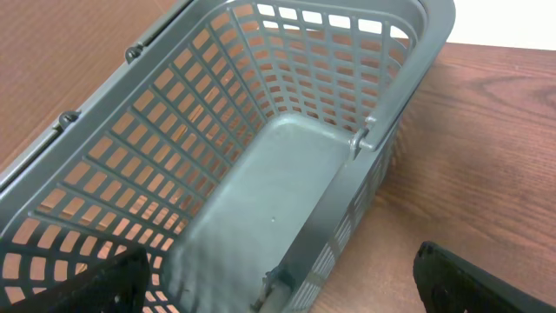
Sideways distance, fingertips to the grey basket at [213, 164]?
1. right: 4.4 inches
2. left: 4.4 inches
Answer:
2
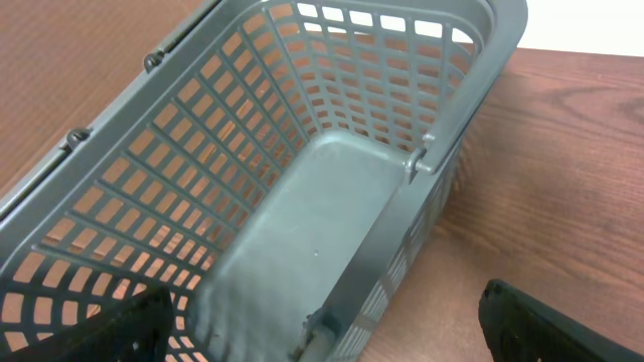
Sideways distance, fingertips to the grey basket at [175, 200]?
1. left: 6.8 inches
2. right: 6.8 inches
Answer:
1
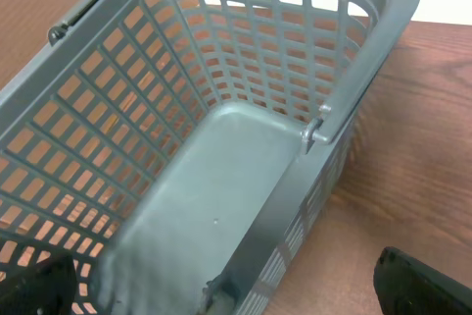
Sideways distance, fingertips to the grey basket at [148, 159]?
1. left: 4.3 inches
2. right: 4.3 inches
Answer:
1
